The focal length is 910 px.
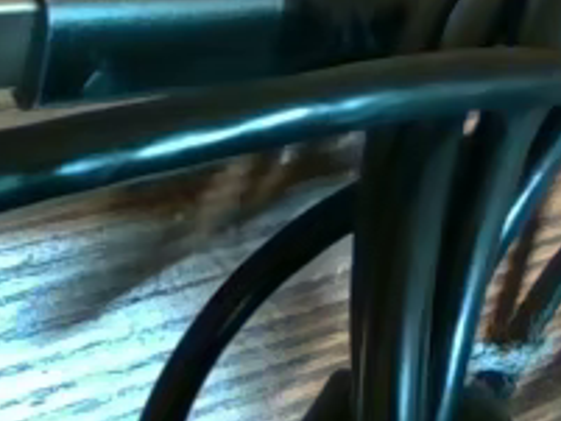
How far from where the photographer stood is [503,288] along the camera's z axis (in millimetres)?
134

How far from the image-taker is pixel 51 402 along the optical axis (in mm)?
113

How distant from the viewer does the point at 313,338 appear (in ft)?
0.407

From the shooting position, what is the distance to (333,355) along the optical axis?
0.418ft

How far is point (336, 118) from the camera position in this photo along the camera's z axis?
69 mm

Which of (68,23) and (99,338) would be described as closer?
(68,23)

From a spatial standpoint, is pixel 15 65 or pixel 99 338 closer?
pixel 15 65

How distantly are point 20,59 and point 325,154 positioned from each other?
0.044m

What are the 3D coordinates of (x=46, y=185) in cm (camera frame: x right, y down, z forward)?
(-1.5, -0.2, 6.4)

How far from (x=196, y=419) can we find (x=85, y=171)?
6.6cm

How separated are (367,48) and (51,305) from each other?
45 mm

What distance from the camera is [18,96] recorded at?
7.5 centimetres

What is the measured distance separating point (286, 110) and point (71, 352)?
0.054 m

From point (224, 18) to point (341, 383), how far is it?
3.7 cm

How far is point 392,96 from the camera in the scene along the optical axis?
0.070 metres

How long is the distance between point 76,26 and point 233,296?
0.041 metres

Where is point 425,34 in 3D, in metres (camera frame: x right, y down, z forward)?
(0.015, -0.018, 0.093)

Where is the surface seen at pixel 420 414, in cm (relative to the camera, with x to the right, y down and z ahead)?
(1.2, 1.7, 7.9)

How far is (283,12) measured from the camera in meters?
0.081

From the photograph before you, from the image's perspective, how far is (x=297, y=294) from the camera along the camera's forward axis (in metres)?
0.119
